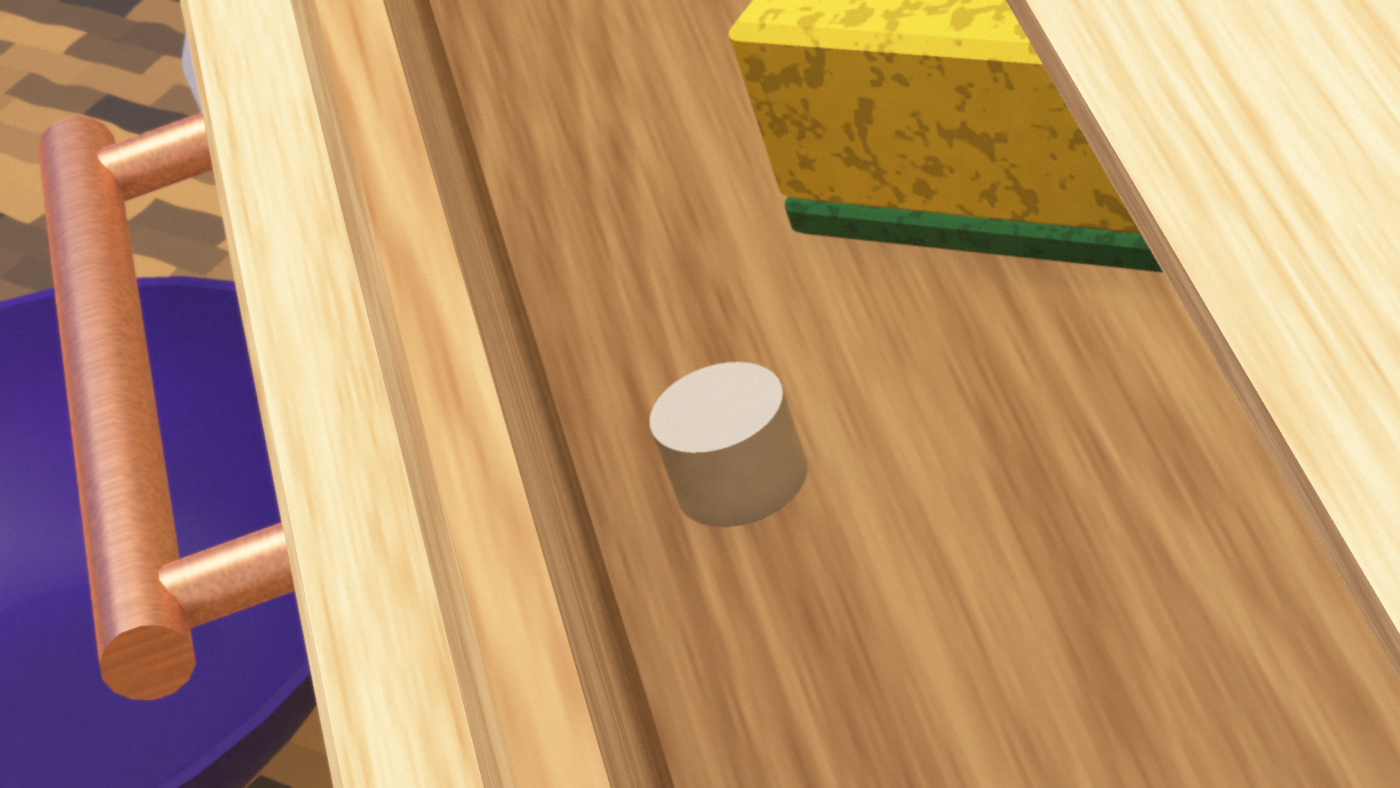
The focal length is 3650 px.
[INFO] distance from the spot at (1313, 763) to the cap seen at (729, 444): 97 mm
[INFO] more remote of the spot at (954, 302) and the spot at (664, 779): the spot at (954, 302)
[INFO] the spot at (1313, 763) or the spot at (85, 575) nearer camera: the spot at (1313, 763)
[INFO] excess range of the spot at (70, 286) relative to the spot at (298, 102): 92 mm
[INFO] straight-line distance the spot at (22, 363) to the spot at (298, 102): 424 mm
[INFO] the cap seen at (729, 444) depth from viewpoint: 495 mm
